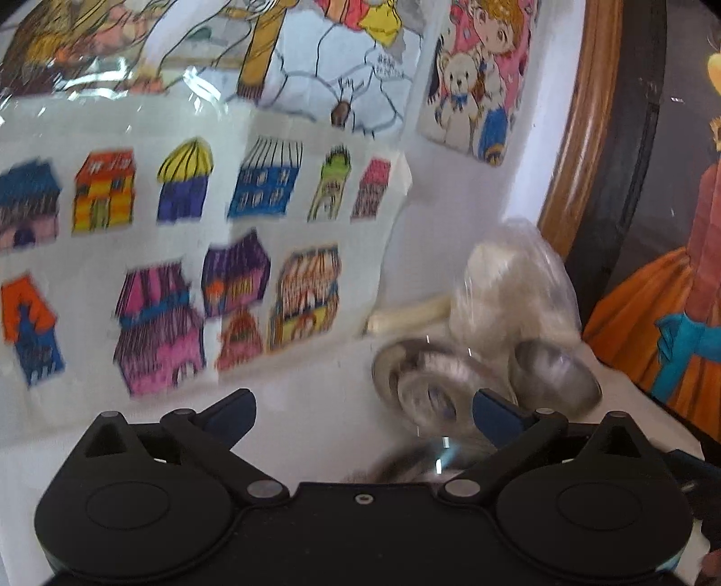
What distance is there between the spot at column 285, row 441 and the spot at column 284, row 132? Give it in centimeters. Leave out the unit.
23.2
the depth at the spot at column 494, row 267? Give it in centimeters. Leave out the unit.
37.6
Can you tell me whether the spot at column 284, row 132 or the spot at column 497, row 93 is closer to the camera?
spot at column 284, row 132
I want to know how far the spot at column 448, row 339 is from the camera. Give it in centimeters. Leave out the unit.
43.1
